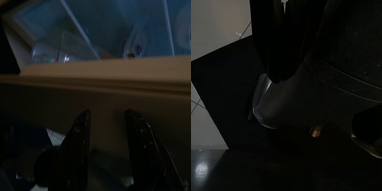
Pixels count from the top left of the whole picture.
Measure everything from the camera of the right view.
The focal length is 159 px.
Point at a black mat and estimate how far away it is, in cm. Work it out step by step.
Location: (229, 99)
Opposite edges: (217, 49), (258, 147)
Apparent size = √((258 − 217)² + (147 − 49)²) = 106 px
Actual size ≈ 39.6 cm
Distance from the camera = focal length × actual size ÷ apparent size = 159 × 39.6 ÷ 106 = 59.4 cm
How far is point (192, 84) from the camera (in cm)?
57.1
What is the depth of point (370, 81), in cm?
11.8
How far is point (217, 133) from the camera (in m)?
0.565
